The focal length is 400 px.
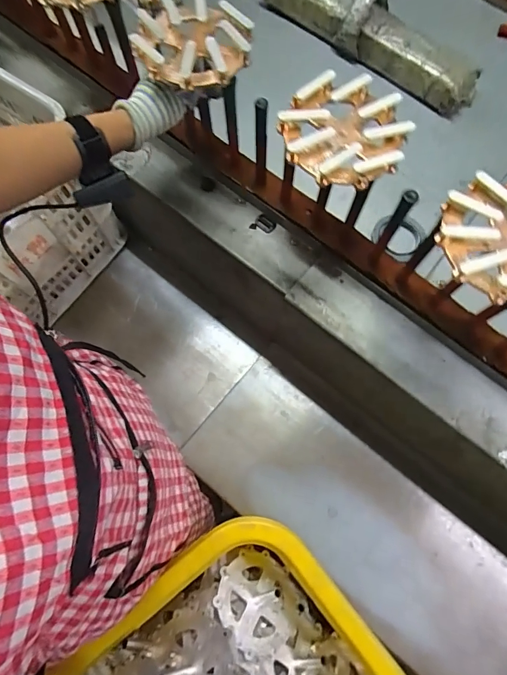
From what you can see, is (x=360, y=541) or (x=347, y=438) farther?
(x=347, y=438)

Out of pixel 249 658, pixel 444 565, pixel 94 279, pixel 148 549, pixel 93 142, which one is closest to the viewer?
pixel 148 549

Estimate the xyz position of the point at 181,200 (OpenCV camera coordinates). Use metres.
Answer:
(-0.111, -0.212, 0.627)

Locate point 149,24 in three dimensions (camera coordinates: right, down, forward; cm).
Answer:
(-12.4, -37.5, 48.9)

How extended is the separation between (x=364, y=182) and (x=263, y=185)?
0.230m

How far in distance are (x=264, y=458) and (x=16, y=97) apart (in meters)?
0.670

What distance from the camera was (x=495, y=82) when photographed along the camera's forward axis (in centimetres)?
70.5

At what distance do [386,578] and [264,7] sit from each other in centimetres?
106.5

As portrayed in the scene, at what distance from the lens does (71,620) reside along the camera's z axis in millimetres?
325

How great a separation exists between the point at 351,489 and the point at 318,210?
45.2 cm

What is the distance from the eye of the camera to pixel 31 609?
0.732ft

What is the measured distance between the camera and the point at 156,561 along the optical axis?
0.453 metres

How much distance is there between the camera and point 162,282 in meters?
0.784

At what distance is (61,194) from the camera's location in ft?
1.989

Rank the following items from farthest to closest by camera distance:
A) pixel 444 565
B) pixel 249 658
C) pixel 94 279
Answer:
pixel 94 279, pixel 444 565, pixel 249 658

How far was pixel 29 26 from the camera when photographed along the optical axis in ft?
2.434

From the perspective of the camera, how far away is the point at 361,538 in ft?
2.015

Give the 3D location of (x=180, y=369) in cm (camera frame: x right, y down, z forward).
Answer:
(-13.0, 5.9, 71.0)

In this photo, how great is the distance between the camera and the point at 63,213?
2.082ft

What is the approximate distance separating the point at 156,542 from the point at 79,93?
0.754 meters

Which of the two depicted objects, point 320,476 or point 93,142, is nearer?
point 93,142

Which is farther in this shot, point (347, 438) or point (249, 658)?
point (347, 438)

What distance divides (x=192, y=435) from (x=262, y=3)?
85.0 centimetres
